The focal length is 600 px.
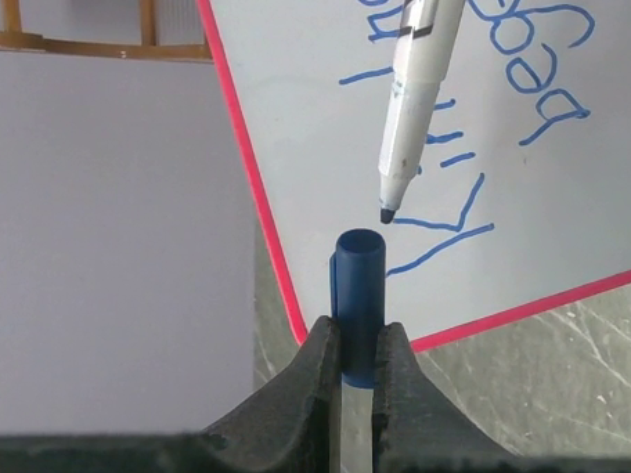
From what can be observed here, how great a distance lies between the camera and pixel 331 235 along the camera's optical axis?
0.883 feet

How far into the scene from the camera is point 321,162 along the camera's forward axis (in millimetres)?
275

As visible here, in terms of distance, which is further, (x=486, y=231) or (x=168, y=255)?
(x=168, y=255)

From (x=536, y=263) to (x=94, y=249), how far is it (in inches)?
21.66

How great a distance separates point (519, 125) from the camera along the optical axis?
0.270 metres

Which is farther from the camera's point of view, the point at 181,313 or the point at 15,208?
the point at 181,313

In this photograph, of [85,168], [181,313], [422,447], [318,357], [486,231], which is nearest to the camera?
[422,447]

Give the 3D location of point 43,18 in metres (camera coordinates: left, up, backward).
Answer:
(0.254, 0.206, -0.604)

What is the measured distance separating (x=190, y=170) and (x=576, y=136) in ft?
1.761

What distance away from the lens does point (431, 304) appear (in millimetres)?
261

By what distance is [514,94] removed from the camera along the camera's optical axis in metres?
0.272

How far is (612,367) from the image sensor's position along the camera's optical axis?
41.7 centimetres

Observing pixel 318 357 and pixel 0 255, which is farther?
pixel 0 255

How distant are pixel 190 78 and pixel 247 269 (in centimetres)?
25.5

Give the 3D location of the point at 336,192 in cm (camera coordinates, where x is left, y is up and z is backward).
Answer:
(-1.0, 2.0, -27.2)

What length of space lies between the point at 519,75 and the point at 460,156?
1.94 inches

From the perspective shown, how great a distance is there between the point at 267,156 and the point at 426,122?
0.172 metres

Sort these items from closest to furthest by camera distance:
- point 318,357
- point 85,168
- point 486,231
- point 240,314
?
point 318,357 → point 486,231 → point 85,168 → point 240,314

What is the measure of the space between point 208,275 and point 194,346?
3.85 inches

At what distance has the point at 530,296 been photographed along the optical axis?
25.9 centimetres

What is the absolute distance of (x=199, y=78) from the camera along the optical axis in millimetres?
707

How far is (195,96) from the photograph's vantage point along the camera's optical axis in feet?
2.327

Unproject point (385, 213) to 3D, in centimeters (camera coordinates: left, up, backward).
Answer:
(-1.5, 0.5, -12.7)
